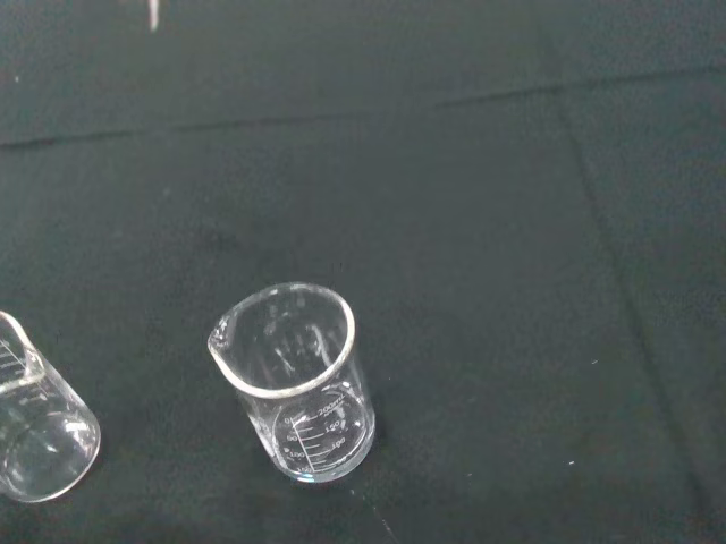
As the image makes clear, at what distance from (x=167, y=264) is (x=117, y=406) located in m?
0.118

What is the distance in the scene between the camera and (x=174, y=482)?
390 millimetres

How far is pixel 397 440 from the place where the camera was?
1.276 feet

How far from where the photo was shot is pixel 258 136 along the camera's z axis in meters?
0.596

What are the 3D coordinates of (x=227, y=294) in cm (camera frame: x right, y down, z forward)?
(-9.6, 1.5, 48.0)

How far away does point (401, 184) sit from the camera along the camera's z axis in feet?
1.750

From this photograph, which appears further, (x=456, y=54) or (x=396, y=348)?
(x=456, y=54)

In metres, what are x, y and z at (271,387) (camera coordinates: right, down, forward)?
(-0.049, 0.059, 0.358)

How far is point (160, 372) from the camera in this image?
0.443 m

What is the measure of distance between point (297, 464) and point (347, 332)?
0.083 m

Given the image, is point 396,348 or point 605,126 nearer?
point 396,348

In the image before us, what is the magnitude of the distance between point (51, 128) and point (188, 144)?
14.4 cm

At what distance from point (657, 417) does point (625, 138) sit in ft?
0.796

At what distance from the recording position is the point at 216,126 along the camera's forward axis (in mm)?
614

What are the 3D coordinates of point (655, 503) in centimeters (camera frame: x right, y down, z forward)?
(14.4, 11.5, 34.8)

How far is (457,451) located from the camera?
14.95 inches

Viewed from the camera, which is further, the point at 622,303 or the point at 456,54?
the point at 456,54

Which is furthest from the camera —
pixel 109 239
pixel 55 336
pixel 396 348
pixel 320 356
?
pixel 109 239

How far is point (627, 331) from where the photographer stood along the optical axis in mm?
418

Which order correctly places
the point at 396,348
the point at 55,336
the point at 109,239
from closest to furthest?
the point at 396,348, the point at 55,336, the point at 109,239

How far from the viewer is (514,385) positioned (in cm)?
40.3

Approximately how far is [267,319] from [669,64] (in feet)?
1.427

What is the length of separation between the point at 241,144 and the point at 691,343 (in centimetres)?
38.0
